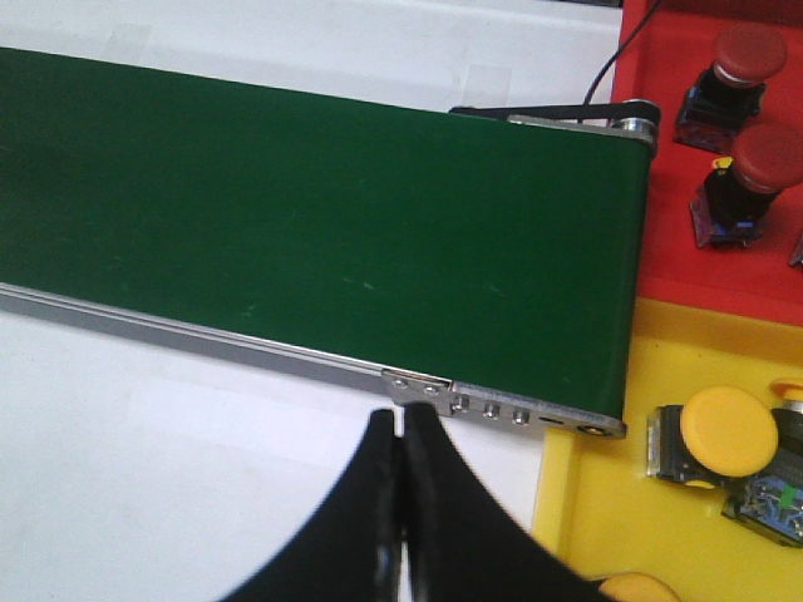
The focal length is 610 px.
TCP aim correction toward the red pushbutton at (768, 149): Right 180 mm, up 28 mm
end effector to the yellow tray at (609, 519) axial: 156 mm
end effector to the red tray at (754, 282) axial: 237 mm
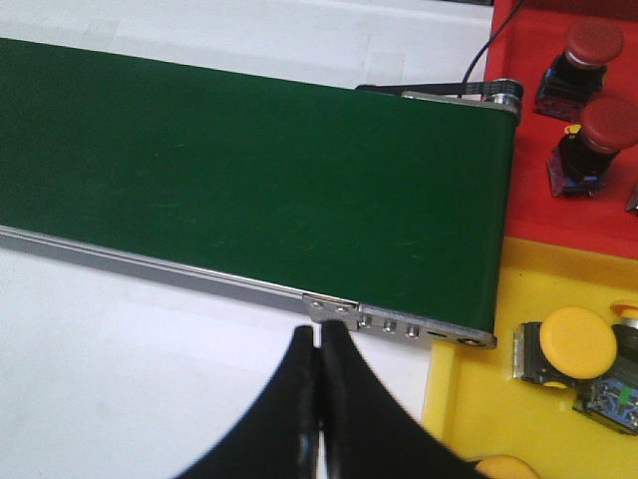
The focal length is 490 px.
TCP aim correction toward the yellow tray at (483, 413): Right 106 mm, down 153 mm
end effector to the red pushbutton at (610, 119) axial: 206 mm
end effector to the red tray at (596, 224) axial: 238 mm
